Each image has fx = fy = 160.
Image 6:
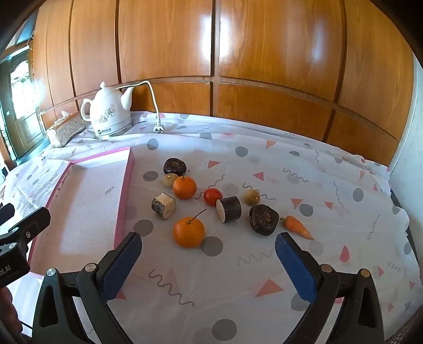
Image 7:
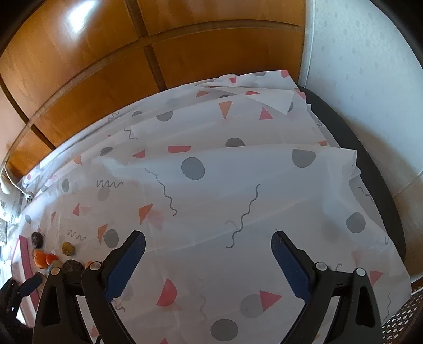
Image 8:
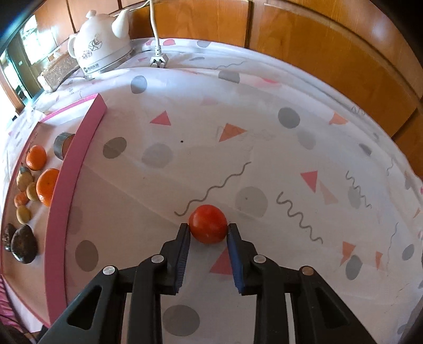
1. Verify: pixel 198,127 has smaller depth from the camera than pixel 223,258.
no
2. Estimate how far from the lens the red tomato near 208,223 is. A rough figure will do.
11 cm
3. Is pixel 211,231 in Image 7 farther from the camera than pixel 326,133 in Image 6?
no
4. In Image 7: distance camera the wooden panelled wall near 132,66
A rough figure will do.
25 cm
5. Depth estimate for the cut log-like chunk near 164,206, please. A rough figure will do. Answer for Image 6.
22 cm
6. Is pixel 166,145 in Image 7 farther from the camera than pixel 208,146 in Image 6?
no
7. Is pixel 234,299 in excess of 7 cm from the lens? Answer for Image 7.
yes
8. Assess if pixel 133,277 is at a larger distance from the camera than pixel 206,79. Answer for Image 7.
no
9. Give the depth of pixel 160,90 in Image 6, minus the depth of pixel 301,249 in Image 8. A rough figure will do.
36 cm
